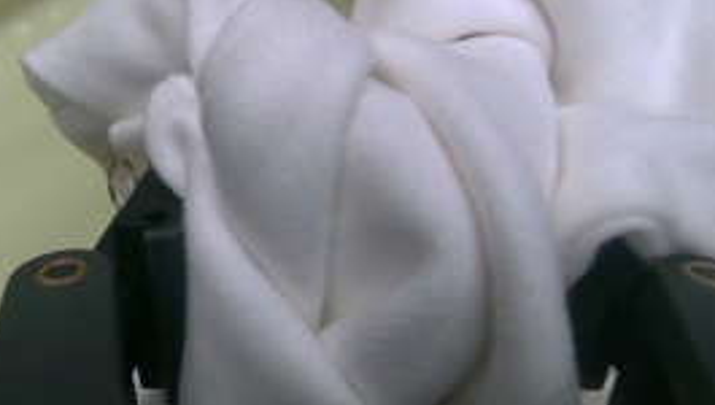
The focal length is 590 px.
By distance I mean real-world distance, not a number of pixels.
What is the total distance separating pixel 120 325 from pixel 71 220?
14.2 cm

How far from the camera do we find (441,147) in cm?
7.7

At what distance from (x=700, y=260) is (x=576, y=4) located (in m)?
0.04

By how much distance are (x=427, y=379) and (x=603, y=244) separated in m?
0.03

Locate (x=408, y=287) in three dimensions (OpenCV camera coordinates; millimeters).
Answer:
(6, 11, 73)

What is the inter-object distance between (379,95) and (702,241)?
5.2 cm

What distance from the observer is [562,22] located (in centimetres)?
9.5

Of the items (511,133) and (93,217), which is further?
(93,217)

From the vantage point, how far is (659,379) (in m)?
0.08

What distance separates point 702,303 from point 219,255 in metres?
0.06

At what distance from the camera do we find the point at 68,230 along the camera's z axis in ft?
0.62

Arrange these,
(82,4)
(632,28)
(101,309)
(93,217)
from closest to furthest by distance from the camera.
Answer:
(101,309) → (632,28) → (93,217) → (82,4)

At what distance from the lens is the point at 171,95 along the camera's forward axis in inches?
3.45

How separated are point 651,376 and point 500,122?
4.0 cm

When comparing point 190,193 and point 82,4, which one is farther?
point 82,4

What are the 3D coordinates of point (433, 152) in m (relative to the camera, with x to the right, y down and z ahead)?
(0.009, -0.006, 0.076)

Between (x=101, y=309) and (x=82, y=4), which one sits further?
(x=82, y=4)

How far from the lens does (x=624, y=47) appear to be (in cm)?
9.4

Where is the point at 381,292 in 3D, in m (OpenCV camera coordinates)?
(0.003, 0.012, 0.077)

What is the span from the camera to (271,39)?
7.8cm

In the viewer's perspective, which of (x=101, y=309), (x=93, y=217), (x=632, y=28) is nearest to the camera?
(x=101, y=309)

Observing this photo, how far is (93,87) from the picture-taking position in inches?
4.03

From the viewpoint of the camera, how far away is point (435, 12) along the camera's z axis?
97mm
